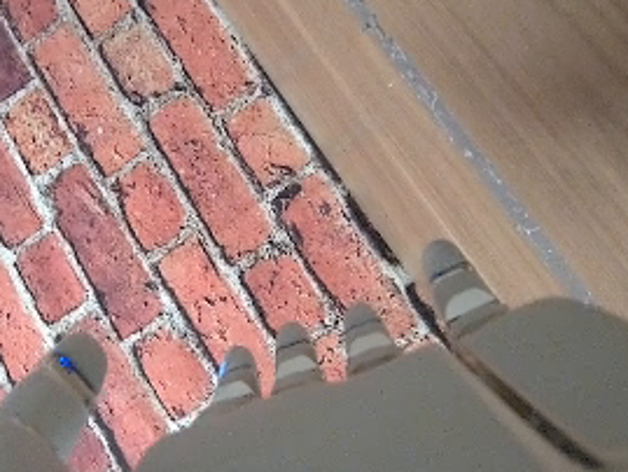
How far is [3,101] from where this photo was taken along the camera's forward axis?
0.564 metres

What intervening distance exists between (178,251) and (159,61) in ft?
0.656

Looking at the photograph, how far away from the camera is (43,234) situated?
21.47 inches

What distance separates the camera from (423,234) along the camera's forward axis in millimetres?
435

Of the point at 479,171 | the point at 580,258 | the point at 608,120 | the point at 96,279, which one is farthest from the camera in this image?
the point at 96,279

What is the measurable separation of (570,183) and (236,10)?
0.395 m

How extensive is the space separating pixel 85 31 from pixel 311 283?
0.374 metres

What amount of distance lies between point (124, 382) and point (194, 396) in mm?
79

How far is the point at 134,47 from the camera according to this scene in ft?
1.891

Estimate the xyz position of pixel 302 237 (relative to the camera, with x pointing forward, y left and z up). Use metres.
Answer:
(0.555, 0.016, -0.002)

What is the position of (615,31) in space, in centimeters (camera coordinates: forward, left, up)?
(17.3, -8.5, 5.4)

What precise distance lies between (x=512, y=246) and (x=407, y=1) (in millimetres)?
136

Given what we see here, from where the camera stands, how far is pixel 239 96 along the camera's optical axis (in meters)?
0.572

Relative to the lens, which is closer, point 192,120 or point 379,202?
point 379,202

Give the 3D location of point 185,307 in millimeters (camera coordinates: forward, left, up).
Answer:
(541, 139, -71)

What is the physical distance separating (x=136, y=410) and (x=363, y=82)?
0.382m

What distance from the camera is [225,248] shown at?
21.69 inches

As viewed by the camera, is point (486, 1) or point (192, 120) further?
point (192, 120)

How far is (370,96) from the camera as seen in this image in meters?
0.360

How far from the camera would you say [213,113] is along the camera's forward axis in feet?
1.868

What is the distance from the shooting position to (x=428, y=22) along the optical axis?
0.252 meters

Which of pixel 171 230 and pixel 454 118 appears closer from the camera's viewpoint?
pixel 454 118

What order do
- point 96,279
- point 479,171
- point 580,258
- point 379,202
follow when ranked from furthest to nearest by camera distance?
1. point 96,279
2. point 379,202
3. point 479,171
4. point 580,258
